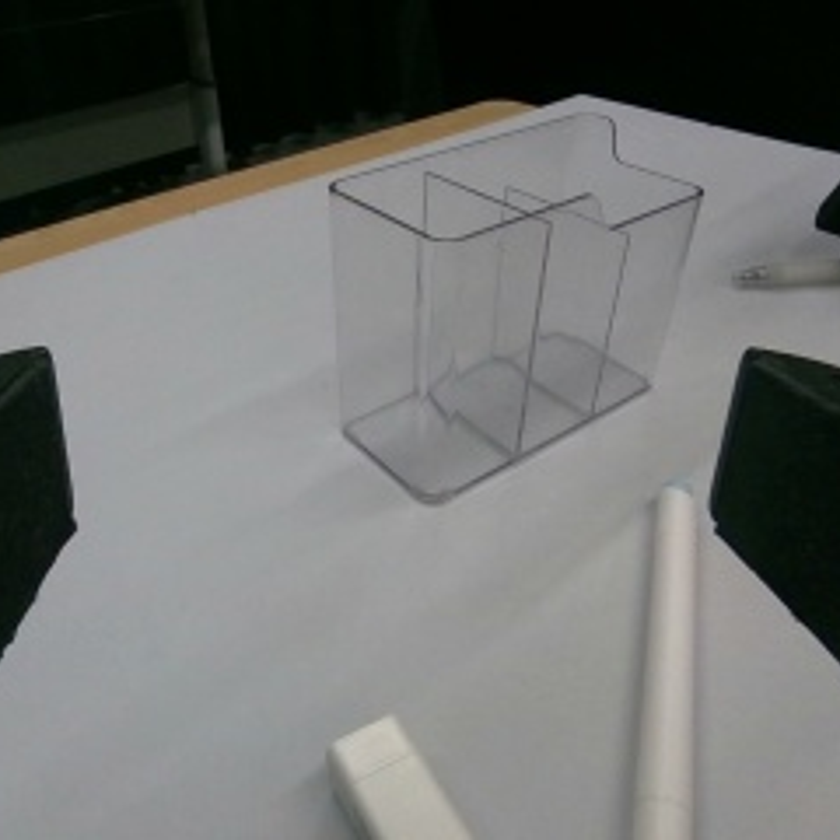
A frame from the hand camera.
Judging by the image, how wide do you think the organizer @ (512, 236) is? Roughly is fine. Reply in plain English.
That'd be about 5 inches.
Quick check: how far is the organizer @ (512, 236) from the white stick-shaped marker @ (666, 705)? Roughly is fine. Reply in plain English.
Straight line: 5 inches.
